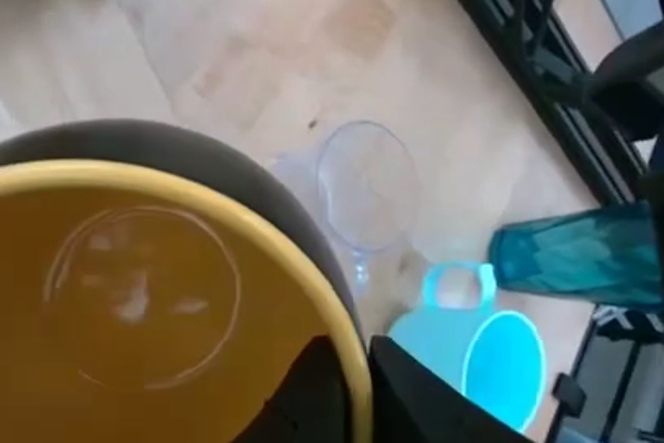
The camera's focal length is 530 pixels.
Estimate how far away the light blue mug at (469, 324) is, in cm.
37.2
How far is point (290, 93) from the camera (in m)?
0.361
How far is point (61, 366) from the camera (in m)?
0.144
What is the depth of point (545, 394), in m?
0.525
